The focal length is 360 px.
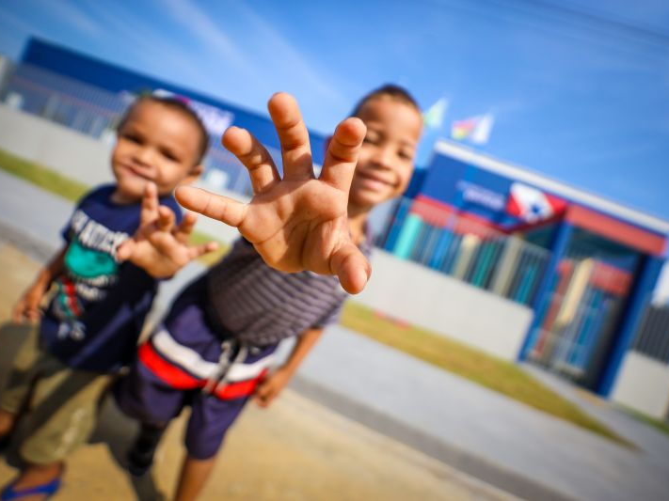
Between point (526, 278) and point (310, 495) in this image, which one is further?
point (526, 278)

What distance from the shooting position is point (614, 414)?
20.2ft

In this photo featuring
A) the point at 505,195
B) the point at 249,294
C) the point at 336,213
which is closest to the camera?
the point at 336,213

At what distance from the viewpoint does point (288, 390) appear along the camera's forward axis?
2.37 metres

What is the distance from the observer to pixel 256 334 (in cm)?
103

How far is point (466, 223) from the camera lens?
835 cm

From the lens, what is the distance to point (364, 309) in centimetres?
731

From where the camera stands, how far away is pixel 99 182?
28.8 feet

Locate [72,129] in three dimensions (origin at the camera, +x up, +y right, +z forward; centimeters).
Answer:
(318, -685, 931)

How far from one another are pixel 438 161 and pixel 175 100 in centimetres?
1192

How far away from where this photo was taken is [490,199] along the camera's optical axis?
11810mm

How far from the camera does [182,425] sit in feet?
5.44

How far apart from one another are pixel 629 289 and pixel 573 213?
8.61 feet

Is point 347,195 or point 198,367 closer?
point 347,195

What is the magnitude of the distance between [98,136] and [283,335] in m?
10.5

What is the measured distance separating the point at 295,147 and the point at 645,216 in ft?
41.8

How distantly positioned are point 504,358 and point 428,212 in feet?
12.6

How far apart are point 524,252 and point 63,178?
36.7 ft

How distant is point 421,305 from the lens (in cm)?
784

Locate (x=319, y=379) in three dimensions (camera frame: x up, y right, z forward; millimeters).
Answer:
(-882, -104, 2443)

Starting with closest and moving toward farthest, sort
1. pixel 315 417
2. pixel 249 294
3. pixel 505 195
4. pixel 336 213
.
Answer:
pixel 336 213, pixel 249 294, pixel 315 417, pixel 505 195

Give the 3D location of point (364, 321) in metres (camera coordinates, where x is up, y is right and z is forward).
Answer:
(-1.15, 0.48, 5.73)

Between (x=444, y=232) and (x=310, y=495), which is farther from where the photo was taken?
(x=444, y=232)
